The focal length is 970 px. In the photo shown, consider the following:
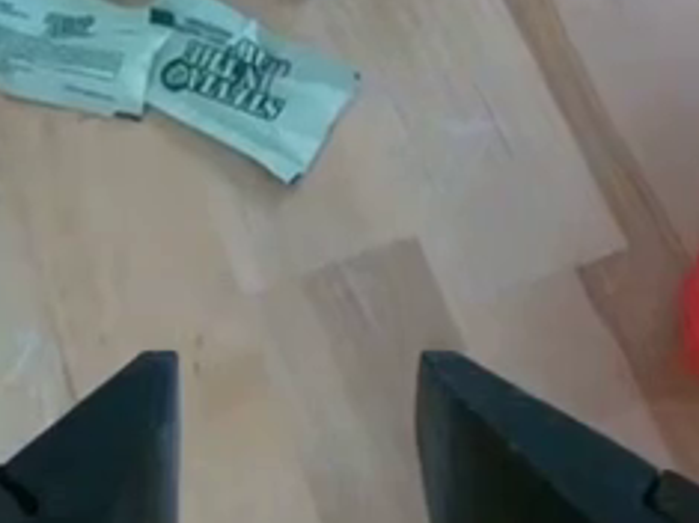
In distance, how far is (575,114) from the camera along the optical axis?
23.8cm

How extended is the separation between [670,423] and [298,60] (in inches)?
4.67

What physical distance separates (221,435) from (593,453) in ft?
0.47

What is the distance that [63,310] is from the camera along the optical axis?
0.23 metres

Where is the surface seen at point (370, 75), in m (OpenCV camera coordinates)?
(0.004, -0.046, 0.242)

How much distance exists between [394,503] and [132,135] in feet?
0.36

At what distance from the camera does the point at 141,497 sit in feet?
0.24

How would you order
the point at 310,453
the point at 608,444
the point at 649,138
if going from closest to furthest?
1. the point at 608,444
2. the point at 310,453
3. the point at 649,138

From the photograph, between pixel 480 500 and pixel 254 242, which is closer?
pixel 480 500

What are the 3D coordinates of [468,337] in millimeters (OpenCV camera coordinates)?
(26, 17, 223)

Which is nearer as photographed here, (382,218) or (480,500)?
(480,500)

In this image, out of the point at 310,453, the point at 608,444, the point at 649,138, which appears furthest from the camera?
the point at 649,138

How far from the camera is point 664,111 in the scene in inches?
9.37

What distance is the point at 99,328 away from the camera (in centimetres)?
22.4

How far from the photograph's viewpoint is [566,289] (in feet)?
0.74

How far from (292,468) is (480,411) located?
126 millimetres

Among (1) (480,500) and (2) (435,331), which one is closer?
(1) (480,500)

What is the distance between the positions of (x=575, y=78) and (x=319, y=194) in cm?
6.8

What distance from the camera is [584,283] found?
226 millimetres

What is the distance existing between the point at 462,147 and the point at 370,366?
58 mm

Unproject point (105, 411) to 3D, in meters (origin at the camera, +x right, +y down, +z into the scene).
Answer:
(-0.022, 0.014, 0.086)

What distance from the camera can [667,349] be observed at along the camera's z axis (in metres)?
0.22

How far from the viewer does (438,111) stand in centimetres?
23.9
